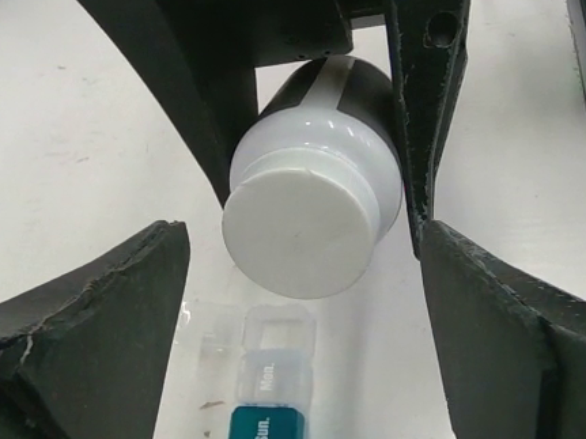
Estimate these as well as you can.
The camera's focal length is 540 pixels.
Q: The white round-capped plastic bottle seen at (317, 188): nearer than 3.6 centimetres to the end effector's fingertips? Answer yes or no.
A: Yes.
